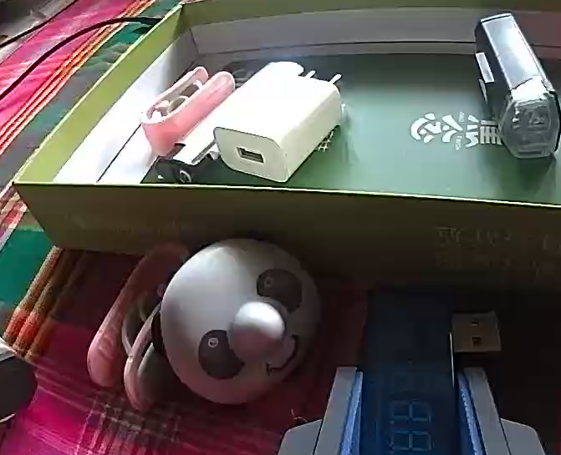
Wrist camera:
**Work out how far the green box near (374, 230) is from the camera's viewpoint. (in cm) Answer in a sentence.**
Measured from the camera, the green box near (374, 230) is 13.0 cm away.

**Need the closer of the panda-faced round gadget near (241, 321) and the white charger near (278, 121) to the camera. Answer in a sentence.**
When the panda-faced round gadget near (241, 321) and the white charger near (278, 121) are compared by distance to the camera, the closer is the panda-faced round gadget.

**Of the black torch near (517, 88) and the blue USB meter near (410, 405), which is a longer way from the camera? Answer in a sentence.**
Checking the black torch near (517, 88) against the blue USB meter near (410, 405), the farther from the camera turns out to be the black torch.

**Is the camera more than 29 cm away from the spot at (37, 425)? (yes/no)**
no

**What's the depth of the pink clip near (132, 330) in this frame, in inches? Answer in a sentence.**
The pink clip near (132, 330) sits 5.8 in from the camera.

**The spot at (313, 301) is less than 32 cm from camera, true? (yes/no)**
yes

